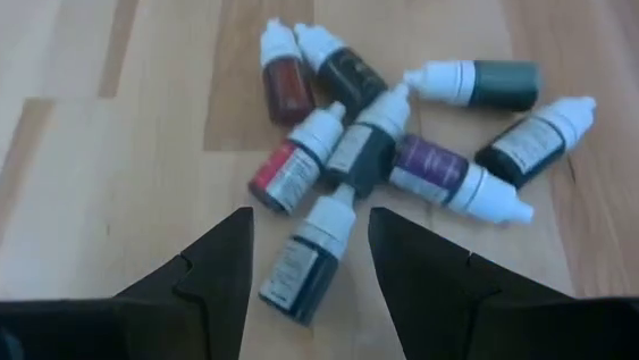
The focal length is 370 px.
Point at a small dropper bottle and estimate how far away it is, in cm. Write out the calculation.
Location: (296, 284)
Endpoints: (282, 311), (347, 185)
Size in the image = √((347 - 282)² + (311 - 185)²) = 142 px
Physical size ≈ 4.6 cm
Depth = focal length · physical size / size in the image = 370 · 4.6 / 142 = 12.0 cm
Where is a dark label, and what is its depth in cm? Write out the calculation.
Location: (430, 168)
Endpoints: (396, 156), (460, 185)
Size in the image = √((460 - 396)² + (185 - 156)²) = 70 px
Physical size ≈ 2.3 cm
Depth = focal length · physical size / size in the image = 370 · 2.3 / 70 = 12.2 cm
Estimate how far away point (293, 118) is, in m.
0.143
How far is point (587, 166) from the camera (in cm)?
13.8
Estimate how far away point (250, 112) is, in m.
0.158
